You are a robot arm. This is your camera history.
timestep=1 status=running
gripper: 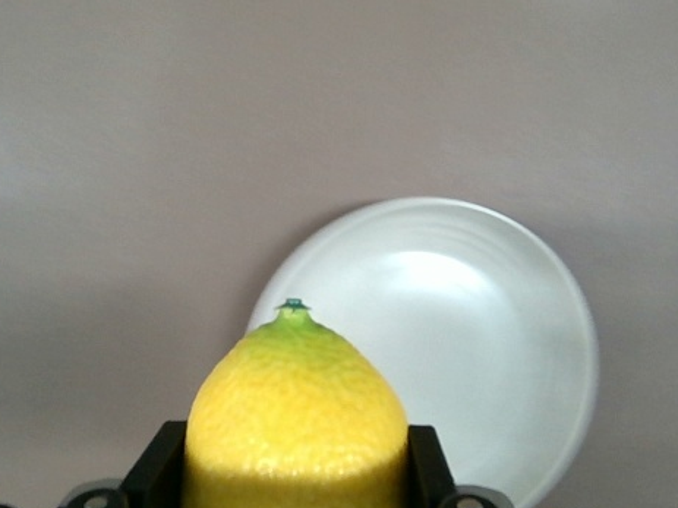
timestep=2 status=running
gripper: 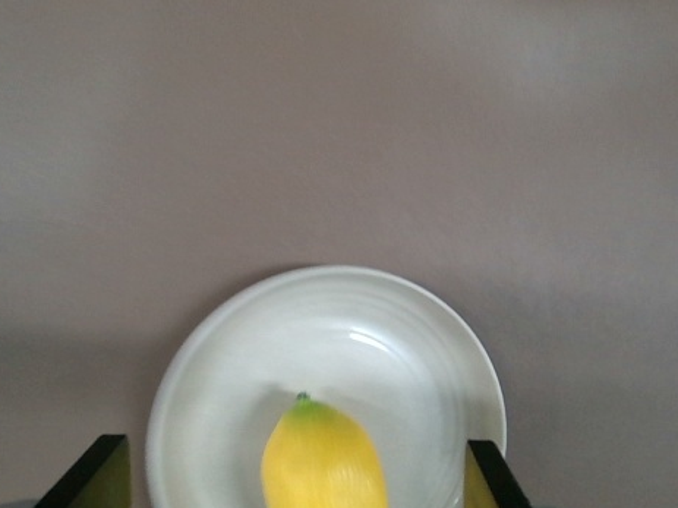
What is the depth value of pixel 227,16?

Roughly 12.6 in.

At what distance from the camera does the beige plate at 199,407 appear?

I'd say 12.0 in.

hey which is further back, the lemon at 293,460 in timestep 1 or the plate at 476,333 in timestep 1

I think the plate.

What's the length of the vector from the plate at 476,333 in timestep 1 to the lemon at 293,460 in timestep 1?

Roughly 8.6 in in a straight line.

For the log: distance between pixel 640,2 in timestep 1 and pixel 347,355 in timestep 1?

About 12.4 in.

